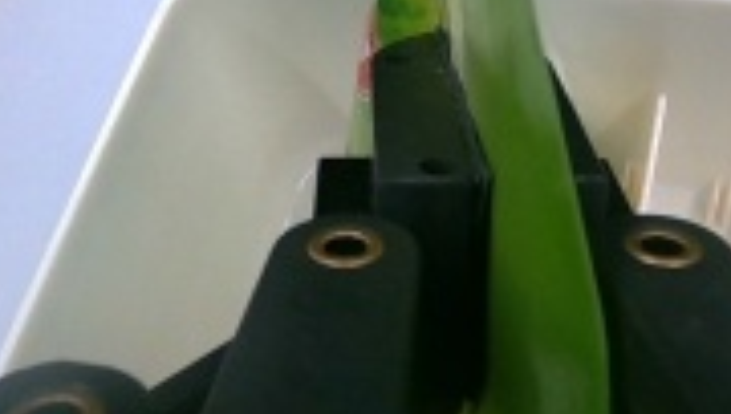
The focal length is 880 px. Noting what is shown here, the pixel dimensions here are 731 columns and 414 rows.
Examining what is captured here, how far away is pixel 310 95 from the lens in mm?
262

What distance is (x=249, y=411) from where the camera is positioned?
62 millimetres

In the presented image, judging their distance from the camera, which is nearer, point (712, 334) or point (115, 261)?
point (712, 334)

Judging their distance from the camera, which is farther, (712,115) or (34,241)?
(34,241)

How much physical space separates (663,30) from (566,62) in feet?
0.09

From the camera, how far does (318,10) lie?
230mm

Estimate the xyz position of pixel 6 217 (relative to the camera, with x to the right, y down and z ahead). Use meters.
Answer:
(-0.126, 0.003, 0.315)

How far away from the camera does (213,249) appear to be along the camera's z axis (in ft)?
0.82

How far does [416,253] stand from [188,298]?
17.1cm

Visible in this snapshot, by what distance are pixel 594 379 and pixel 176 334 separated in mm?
180

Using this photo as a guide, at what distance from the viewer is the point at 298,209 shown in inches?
11.19

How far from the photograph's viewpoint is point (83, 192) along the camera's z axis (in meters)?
0.20

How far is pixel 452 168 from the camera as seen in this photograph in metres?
0.09

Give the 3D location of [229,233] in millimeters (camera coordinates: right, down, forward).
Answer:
(-39, 7, 256)

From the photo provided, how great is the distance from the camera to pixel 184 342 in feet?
0.79

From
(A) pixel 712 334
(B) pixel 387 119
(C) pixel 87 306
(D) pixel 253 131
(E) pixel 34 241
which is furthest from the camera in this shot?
(E) pixel 34 241

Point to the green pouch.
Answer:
[493, 34]
